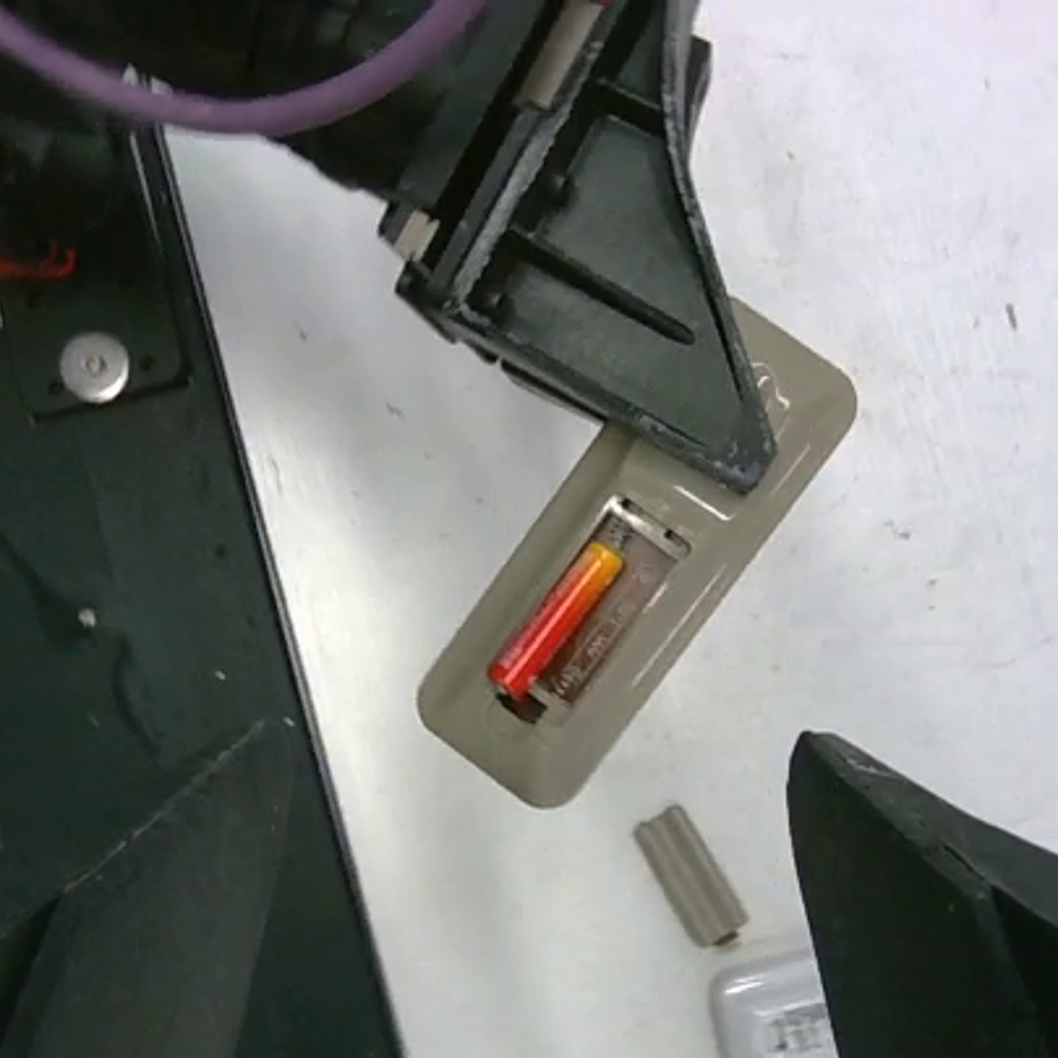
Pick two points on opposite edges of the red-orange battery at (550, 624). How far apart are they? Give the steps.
Physical size ≈ 4.4 cm
Endpoints: (499, 690), (612, 547)
Apparent size = √((612 − 499)² + (690 − 547)²) = 182 px
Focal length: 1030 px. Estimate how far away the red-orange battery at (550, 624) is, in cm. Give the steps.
Depth = focal length × physical size / apparent size = 1030 × 4.4 / 182 = 24.9 cm
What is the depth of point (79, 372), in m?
0.432
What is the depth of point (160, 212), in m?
0.442
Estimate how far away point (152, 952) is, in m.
0.100
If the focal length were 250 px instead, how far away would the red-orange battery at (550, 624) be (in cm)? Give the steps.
Depth = focal length × physical size / apparent size = 250 × 4.4 / 182 = 6.0 cm
